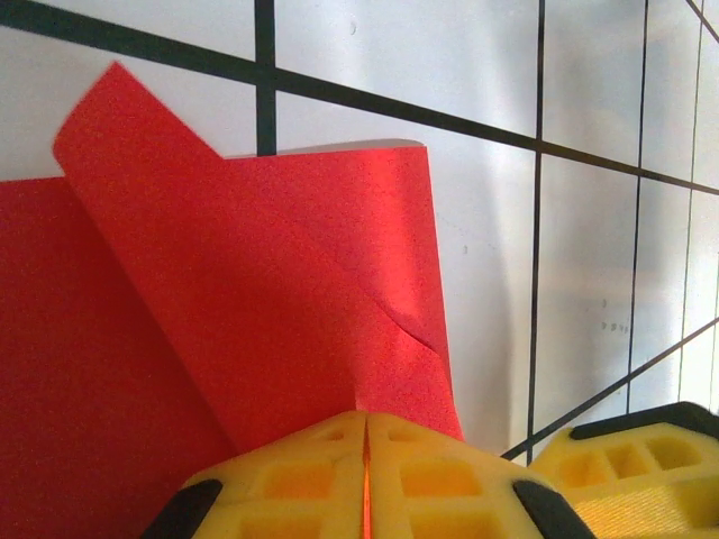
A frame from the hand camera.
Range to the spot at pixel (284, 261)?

roughly 81 millimeters

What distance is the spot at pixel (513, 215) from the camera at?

roughly 136 millimeters

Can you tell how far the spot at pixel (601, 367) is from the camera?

roughly 192 millimeters

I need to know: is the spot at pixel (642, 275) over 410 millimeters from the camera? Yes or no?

no

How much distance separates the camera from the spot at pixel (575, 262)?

roughly 168 millimeters

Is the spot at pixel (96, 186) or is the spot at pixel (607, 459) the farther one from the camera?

the spot at pixel (607, 459)

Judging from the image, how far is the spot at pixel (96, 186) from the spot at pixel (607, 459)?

roughly 137 millimeters

